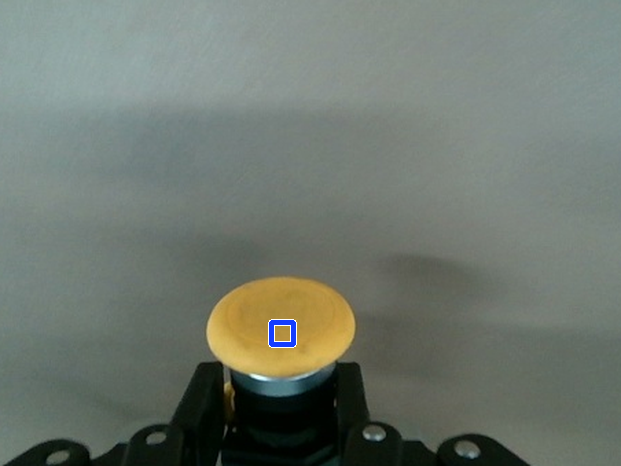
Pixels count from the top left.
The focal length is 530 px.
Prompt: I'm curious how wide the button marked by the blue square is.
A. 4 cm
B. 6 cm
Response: A

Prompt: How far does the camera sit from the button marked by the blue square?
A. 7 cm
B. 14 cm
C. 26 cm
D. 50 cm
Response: B

